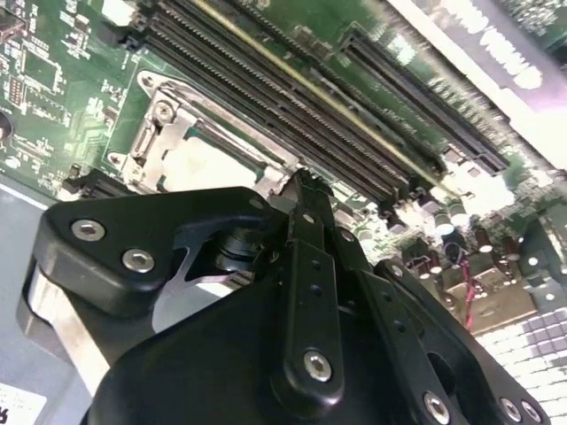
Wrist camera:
<question>Find the distance between the pale cpu at 208,163 and the camera. I need it in m.</question>
<answer>0.175</answer>
<question>What distance separates the point at 214,41 from the pale cpu at 208,163 in m?</question>
<answer>0.057</answer>
<question>Does the point at 244,162 sit beyond the 0.4 m mark from the camera? True or false?</question>
<answer>False</answer>
